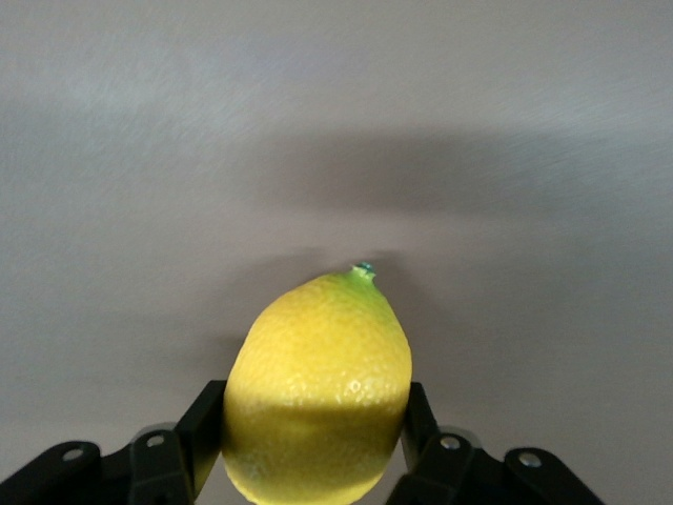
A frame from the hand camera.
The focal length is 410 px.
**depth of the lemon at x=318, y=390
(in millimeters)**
approx. 125 millimeters

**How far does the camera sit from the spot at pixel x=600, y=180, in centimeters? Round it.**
approx. 17 centimeters

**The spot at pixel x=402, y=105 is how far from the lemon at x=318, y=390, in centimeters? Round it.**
approx. 11 centimeters

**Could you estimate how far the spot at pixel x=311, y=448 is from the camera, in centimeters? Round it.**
approx. 12 centimeters

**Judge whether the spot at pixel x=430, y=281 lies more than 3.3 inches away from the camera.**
yep

